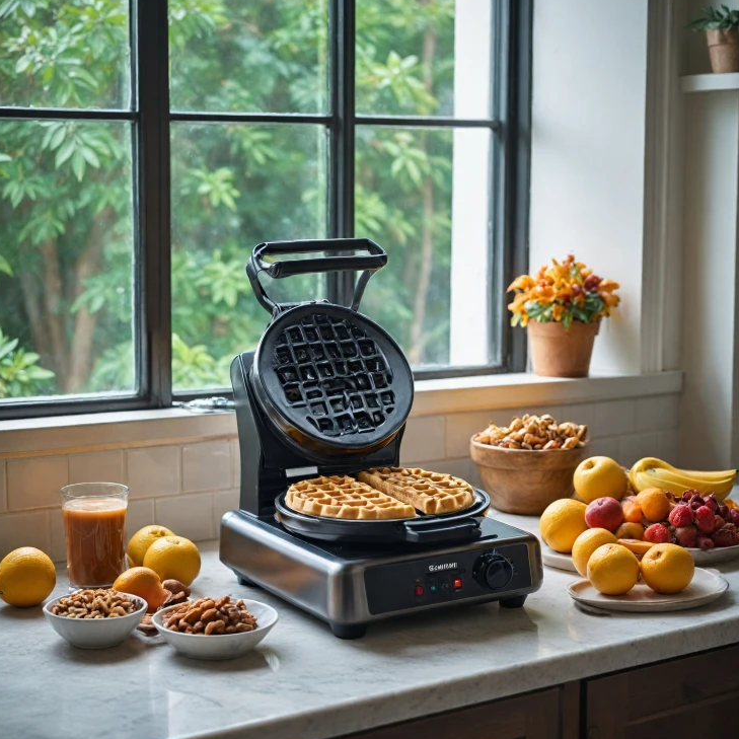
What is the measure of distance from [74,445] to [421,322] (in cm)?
103

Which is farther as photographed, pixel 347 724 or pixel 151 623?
pixel 151 623

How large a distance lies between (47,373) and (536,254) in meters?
1.30

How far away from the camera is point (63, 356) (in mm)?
2370

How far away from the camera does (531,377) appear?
282cm

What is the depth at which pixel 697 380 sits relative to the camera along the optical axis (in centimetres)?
282

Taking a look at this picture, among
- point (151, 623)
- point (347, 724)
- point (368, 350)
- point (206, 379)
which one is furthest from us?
point (206, 379)

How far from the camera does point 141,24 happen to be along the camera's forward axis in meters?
2.35

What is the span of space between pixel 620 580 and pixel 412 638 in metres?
0.38

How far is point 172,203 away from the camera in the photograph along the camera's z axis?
8.08ft

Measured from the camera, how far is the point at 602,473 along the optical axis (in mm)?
2301

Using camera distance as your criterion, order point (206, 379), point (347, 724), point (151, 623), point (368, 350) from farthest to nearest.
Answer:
point (206, 379), point (368, 350), point (151, 623), point (347, 724)

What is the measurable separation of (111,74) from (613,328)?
53.8 inches

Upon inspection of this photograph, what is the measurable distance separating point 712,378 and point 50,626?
5.67 feet

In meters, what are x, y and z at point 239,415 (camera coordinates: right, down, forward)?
(-0.23, 0.08, 2.02)

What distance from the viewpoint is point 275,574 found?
183 centimetres

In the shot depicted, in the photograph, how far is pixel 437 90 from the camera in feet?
9.27

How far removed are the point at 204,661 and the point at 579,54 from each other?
1.87 meters

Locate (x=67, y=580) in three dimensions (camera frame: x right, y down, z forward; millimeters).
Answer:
(-550, 384, 2041)

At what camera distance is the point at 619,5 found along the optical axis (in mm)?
2737

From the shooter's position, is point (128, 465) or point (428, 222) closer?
point (128, 465)

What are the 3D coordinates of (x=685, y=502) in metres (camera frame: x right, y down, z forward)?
(0.61, 0.25, 2.15)
